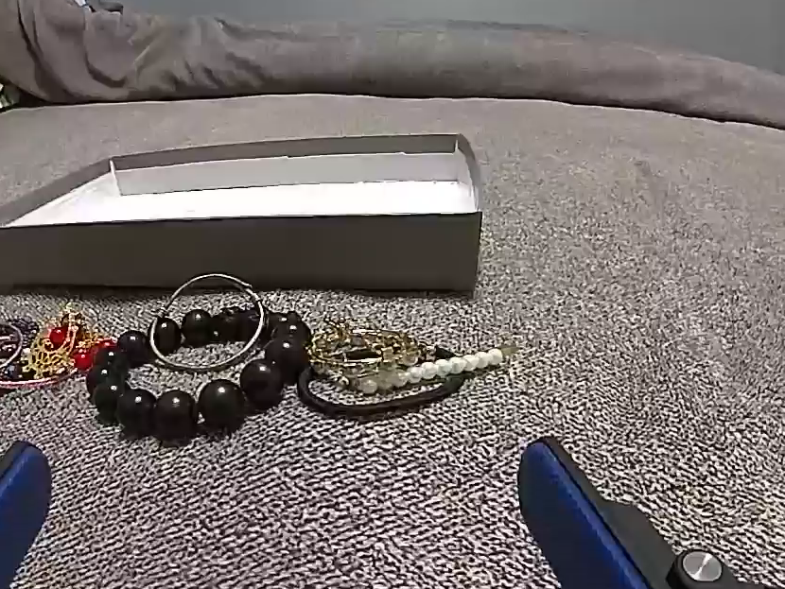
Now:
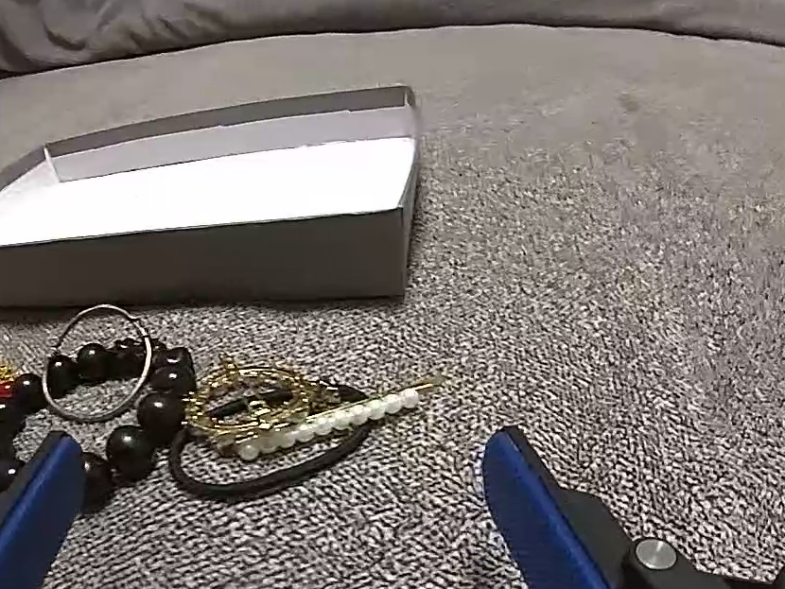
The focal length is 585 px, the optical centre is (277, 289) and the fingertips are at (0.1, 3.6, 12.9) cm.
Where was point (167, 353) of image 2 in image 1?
[278, 316]
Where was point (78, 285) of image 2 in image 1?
[162, 273]
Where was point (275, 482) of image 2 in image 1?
[394, 408]
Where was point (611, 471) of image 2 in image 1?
[660, 411]
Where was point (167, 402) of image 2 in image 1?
[293, 346]
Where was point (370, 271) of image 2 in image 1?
[448, 269]
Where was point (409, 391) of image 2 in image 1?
[494, 351]
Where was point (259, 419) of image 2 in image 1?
[377, 361]
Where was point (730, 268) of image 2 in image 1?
[737, 288]
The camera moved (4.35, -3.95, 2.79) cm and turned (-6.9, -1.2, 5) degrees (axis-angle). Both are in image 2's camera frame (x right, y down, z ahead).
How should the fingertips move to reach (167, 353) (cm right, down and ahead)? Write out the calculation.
Match in image 1: (278, 316)
Lens distortion: small
Corrected for the turn = (278, 316) rotated by (6.9, 1.2, -5) degrees = (290, 245)
Parallax in x = 290 - 167 = 123 px
Pixels from centre = 290 - 277 = 13 px
Depth = (focal length × move right - pixels from centre × move ahead) / parallax = (585 × 4.35 - 13 × 2.79) / 123 = (2544.75 - 36.27) / 123 = 2508.48 / 123 = 20.4 cm
Right of the camera = (x - centre x) × depth / focal length = (167 - 277) × 20.4 / 585 = -3.8 cm
Down from the camera = (y - centre y) × depth / focal length = (353 - 289) × 20.4 / 585 = 2.2 cm
Offset = (right, down, depth) - fingertips = (-3.8, 2.2, 20.4) - (0.1, 3.6, 12.9) = (-3.9, -1.4, 7.5) cm
If I closed now, would that point be between the fingertips? no
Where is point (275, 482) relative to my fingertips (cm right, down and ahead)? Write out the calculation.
Match in image 1: (394, 408)
Lens distortion: small
Corrected for the turn = (394, 408) rotated by (6.9, 1.2, -5) degrees = (412, 326)
Parallax in y = 326 - 482 = -156 px
Pixels from centre = 326 - 289 = 37 px
Depth = (focal length × move down - pixels from centre × move ahead) / parallax = (585 × (-3.95) - 37 × 2.79) / (-156) = (-2310.75 - 103.23) / (-156) = -2413.98 / (-156) = 15.5 cm
Right of the camera ≈ 0.0 cm
Down from the camera ≈ 5.3 cm
Offset = (right, down, depth) - fingertips = (0.0, 5.3, 15.5) - (0.1, 3.6, 12.9) = (-0.1, 1.7, 2.6) cm
If I closed now, would that point be between the fingertips? no
